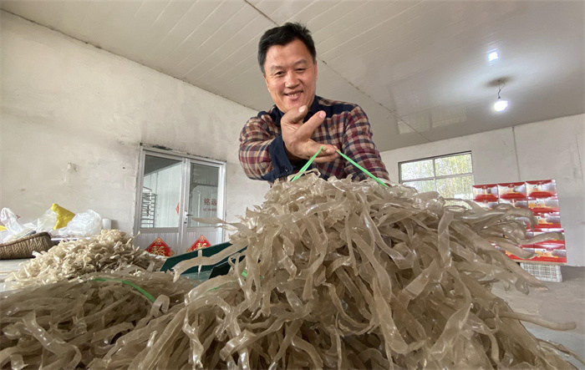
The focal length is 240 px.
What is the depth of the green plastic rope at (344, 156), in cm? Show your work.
Edge pixels: (290, 179), (388, 185)
Real size: about 17.0 cm
Size in pixels = sqrt((388 - 290)^2 + (185 - 179)^2) = 98 px
Depth = focal length * real size / size in pixels = 240 * 17.0 / 98 = 41.6 cm
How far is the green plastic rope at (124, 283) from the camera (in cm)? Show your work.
Edge pixels: (95, 277), (155, 300)
Real size: about 10.9 cm
Size in pixels = sqrt((155 - 95)^2 + (300 - 277)^2) = 64 px
Depth = focal length * real size / size in pixels = 240 * 10.9 / 64 = 40.9 cm
